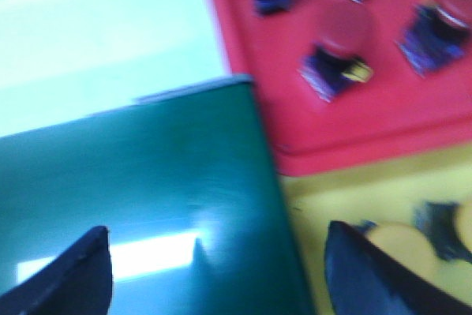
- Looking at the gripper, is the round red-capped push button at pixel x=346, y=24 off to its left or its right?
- right
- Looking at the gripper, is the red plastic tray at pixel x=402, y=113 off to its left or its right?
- right
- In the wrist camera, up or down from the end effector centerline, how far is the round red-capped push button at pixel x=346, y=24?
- up by 5.7 centimetres
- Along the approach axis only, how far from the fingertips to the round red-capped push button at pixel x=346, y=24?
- about 16.2 centimetres
